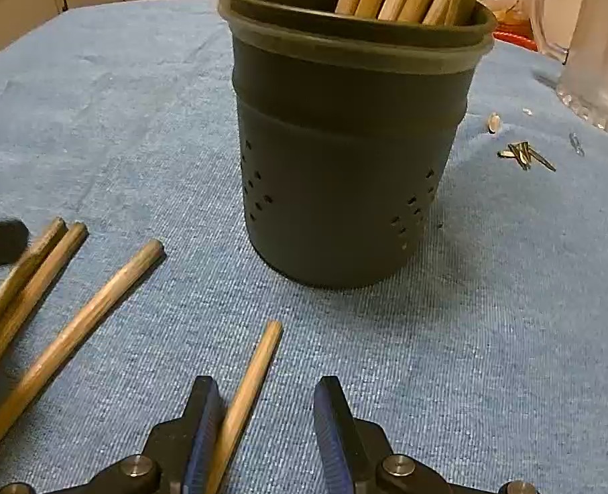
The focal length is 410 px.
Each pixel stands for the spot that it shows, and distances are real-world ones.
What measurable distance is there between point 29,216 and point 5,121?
131 millimetres

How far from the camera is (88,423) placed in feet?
0.368

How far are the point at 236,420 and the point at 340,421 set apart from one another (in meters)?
0.039

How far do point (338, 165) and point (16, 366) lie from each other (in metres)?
0.133

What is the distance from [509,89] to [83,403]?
346 millimetres

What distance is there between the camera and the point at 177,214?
174mm

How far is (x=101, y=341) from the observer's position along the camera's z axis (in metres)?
0.132

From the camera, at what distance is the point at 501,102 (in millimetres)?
268

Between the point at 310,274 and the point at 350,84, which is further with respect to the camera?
the point at 310,274

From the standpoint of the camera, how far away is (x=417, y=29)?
0.080m

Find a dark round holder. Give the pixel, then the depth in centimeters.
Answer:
(342, 155), 10.9 centimeters

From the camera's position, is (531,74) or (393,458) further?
(531,74)

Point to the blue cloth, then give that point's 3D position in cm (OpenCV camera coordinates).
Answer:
(558, 342), at (10.4, 3.6, 14.2)

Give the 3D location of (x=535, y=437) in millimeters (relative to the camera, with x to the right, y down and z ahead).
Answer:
(83, 63, 116)

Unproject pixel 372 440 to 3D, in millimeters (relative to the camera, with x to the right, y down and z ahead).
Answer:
(16, 43, 86)

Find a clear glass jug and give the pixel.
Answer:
(605,42)

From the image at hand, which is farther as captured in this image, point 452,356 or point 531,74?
point 531,74

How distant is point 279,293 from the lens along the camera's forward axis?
15.1 cm

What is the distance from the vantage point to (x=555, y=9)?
755 mm

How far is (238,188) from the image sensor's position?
18.6cm
